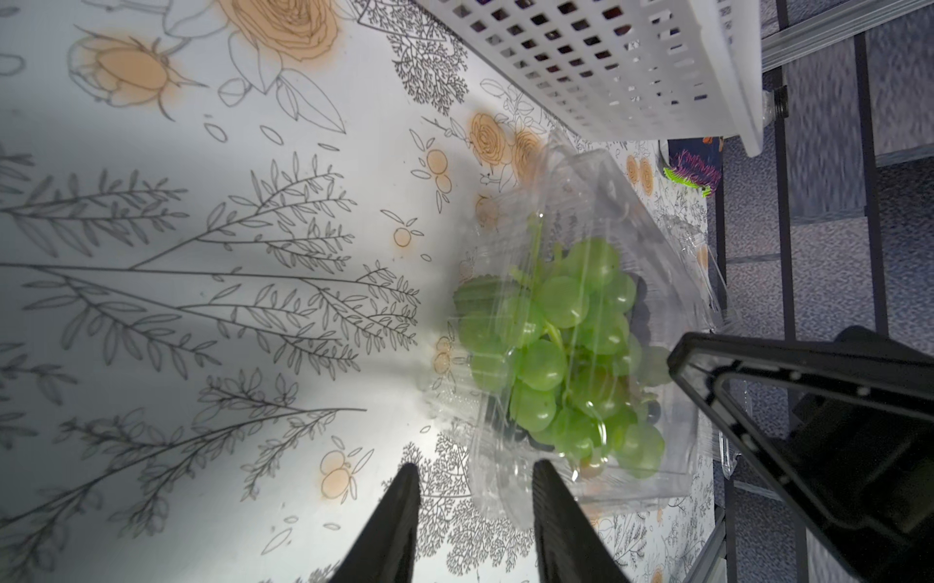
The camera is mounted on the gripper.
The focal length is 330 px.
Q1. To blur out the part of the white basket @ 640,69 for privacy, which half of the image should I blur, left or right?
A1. right

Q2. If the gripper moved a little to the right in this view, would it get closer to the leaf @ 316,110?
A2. no

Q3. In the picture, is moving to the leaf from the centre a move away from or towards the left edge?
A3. towards

